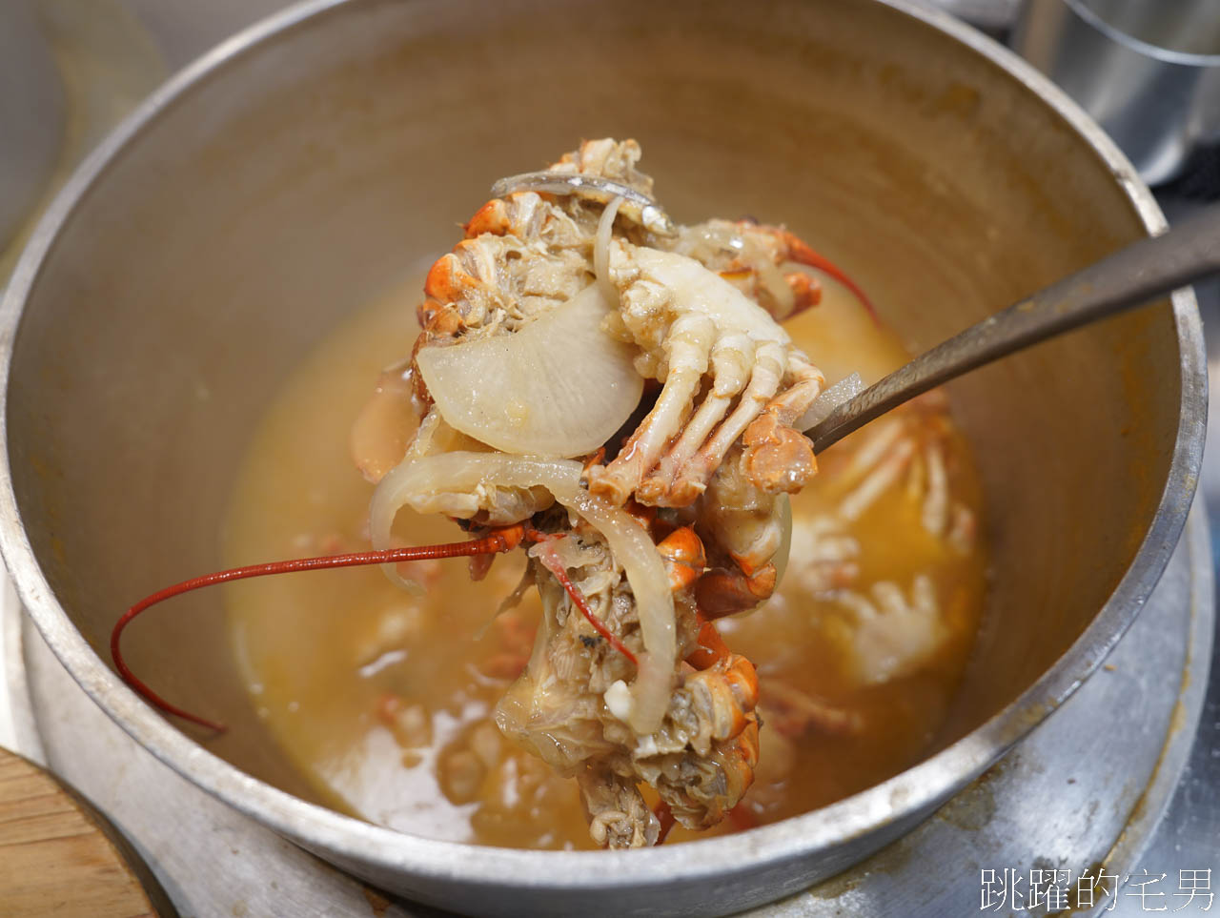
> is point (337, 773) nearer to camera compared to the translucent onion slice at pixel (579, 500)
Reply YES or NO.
NO
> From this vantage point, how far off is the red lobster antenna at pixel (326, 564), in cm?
approximately 25.3 cm
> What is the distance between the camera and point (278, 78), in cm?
approximately 37.0 cm
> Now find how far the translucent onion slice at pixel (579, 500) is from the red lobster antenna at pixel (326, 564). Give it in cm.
approximately 5.9 cm
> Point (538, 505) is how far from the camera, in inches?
approximately 10.0 in
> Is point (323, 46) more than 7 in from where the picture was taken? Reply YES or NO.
YES
